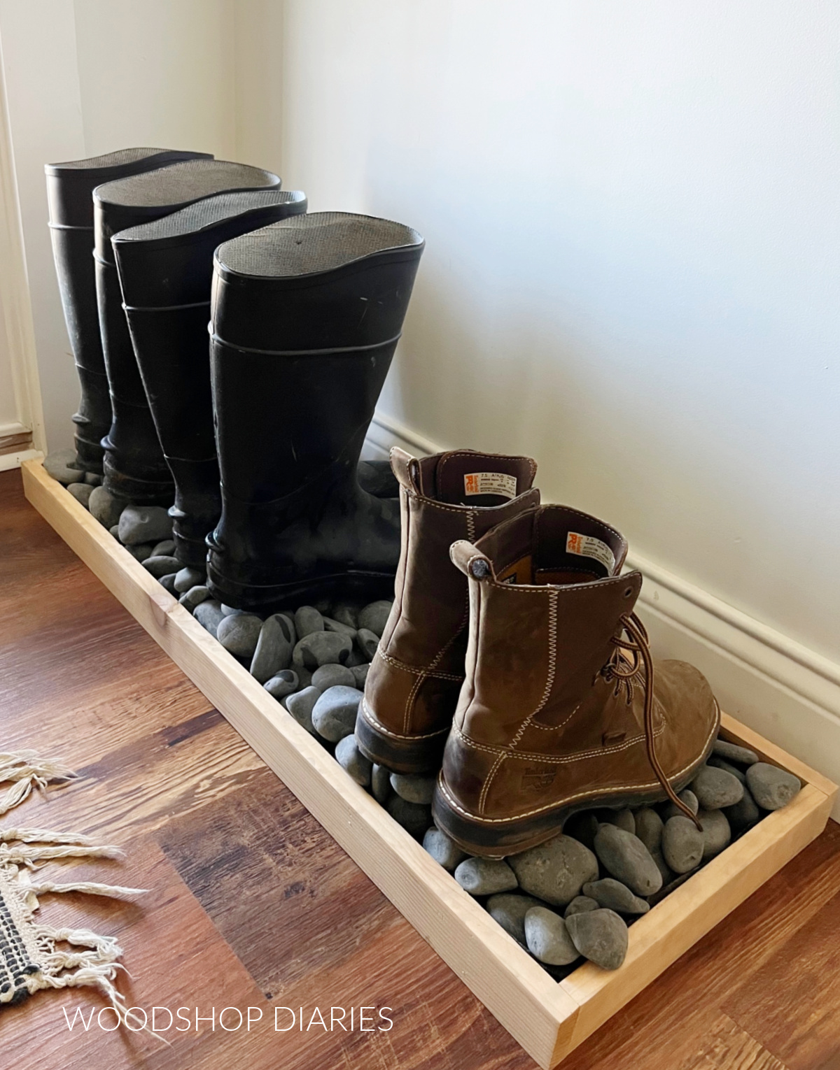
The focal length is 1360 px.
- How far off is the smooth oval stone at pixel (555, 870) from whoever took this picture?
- 1.007 meters
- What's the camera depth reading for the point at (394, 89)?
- 1.383 meters
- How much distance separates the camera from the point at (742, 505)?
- 1.162 meters
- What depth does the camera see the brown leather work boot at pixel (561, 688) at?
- 0.960 meters
